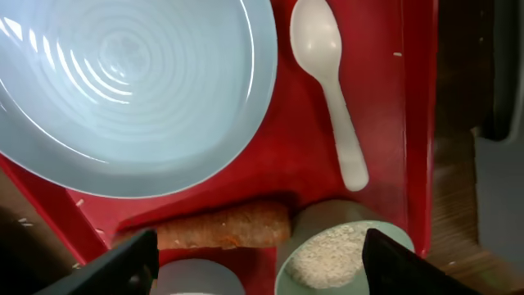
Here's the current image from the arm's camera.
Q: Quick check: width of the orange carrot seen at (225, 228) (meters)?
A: 0.03
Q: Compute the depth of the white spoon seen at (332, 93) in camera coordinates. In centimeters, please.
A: 19
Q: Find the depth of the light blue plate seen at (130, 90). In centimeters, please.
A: 17
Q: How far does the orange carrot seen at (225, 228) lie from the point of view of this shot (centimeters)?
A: 20
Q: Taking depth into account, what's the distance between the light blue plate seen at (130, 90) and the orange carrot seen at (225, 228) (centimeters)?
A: 12
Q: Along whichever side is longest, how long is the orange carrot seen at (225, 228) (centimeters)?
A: 11
